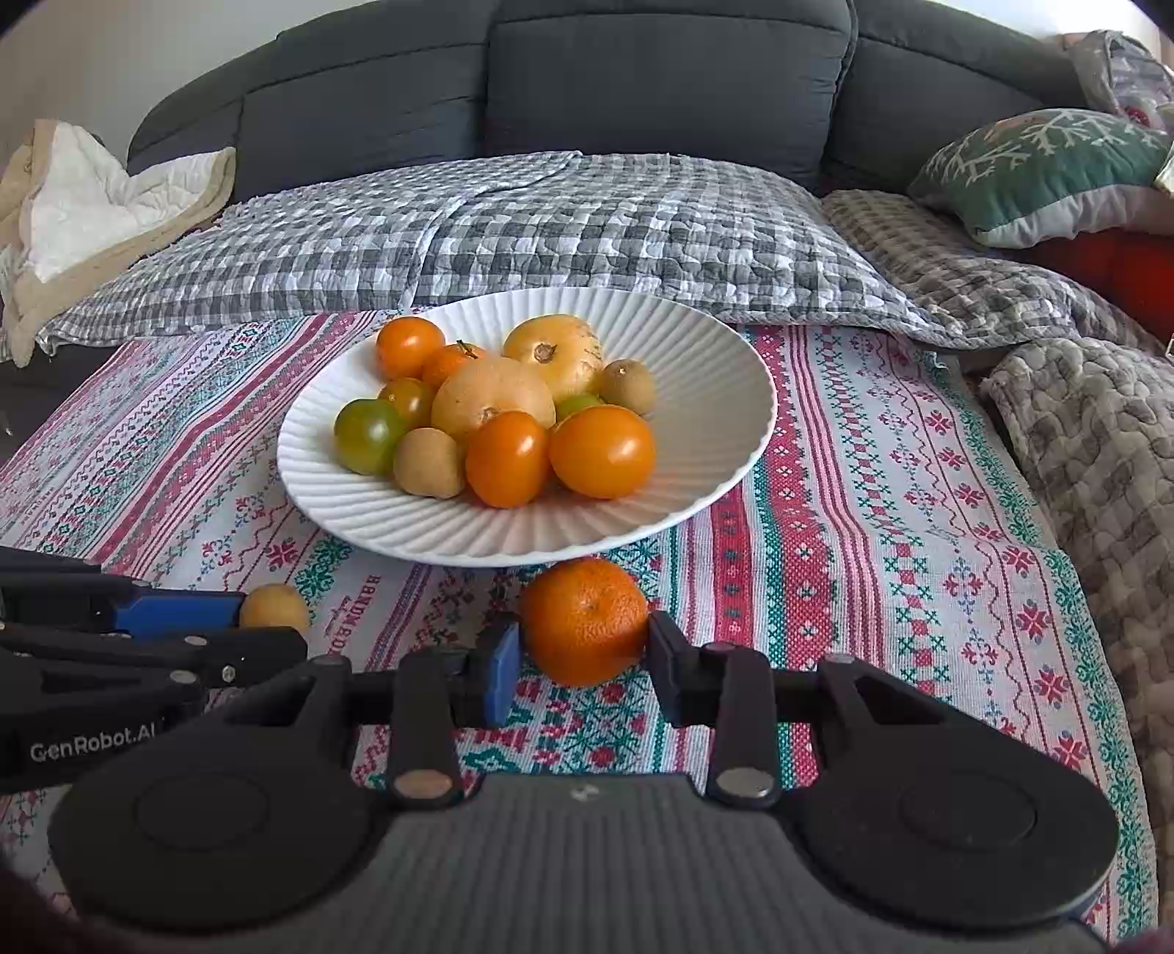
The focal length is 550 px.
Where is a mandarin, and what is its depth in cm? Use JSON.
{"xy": [585, 629], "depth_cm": 13.1}
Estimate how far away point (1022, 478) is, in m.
0.22
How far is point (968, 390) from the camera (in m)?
0.28
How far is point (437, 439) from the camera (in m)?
0.20
